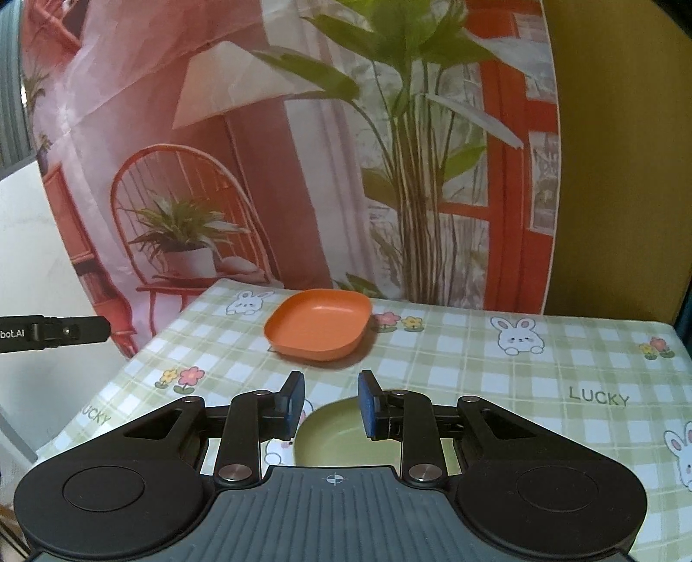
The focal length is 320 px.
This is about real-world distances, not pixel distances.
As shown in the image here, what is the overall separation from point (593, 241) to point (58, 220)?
50.57 inches

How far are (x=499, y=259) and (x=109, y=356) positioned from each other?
1.342m

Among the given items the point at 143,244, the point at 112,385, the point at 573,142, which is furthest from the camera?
the point at 143,244

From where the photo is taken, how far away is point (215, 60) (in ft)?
1.273

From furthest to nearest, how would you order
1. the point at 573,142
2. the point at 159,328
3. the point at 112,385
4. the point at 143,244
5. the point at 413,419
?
the point at 159,328
the point at 143,244
the point at 112,385
the point at 573,142
the point at 413,419

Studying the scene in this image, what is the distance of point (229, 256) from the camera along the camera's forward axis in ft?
2.202

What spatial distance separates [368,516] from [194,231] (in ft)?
2.278

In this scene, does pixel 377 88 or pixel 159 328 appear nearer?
pixel 377 88

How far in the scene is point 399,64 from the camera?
34.0 cm

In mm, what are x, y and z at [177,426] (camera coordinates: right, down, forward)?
(-39, 31, 71)

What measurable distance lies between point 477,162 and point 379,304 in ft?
0.916

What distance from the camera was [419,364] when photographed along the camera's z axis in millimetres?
405

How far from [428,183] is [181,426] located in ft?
1.492

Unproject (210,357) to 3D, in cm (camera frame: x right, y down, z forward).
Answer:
(-18.8, 8.7, 47.6)

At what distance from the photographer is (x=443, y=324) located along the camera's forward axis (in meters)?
0.464

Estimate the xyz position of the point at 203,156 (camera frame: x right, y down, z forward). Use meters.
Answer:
(-0.230, -0.264, 0.512)

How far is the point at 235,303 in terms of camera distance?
609mm

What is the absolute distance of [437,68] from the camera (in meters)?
0.328

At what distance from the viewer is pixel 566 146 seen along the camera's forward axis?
0.319m

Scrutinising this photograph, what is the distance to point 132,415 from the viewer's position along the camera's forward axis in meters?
0.382

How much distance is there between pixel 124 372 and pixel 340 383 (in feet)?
1.223

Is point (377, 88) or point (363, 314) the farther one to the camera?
point (363, 314)
